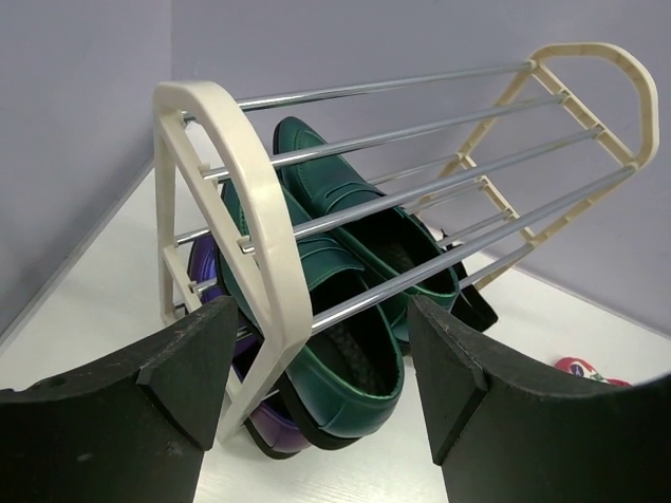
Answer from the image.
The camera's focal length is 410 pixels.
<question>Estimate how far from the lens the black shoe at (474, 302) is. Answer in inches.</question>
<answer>I'd estimate 24.6 in.</answer>
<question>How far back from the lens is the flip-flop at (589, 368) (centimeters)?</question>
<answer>It's 69.1 cm away.</answer>
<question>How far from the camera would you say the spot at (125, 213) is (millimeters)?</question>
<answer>Its depth is about 617 mm.</answer>
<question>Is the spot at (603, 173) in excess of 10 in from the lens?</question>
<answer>Yes.</answer>
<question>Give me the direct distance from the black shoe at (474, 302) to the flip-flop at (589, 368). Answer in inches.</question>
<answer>Estimated: 10.2 in.</answer>
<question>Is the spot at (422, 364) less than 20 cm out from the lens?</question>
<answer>Yes.</answer>
